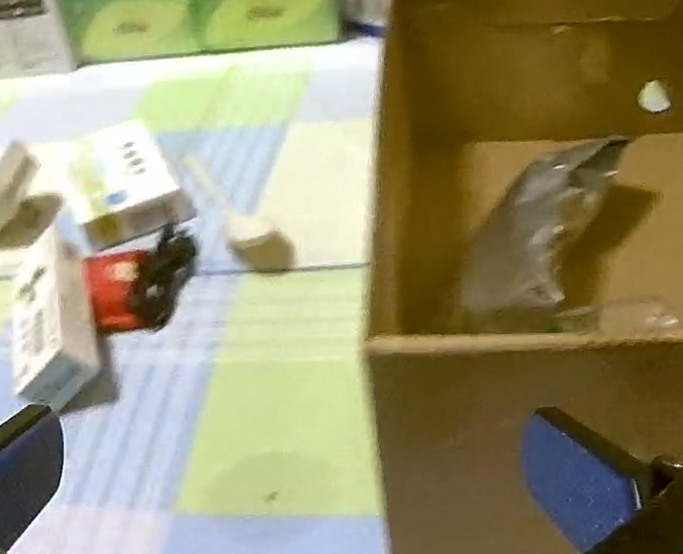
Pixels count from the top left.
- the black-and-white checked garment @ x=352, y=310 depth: Black-and-white checked garment not visible
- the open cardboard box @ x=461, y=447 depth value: 24 cm
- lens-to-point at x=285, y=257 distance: 47 cm
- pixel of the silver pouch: x=546, y=239
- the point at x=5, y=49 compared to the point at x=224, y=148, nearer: The point at x=224, y=148
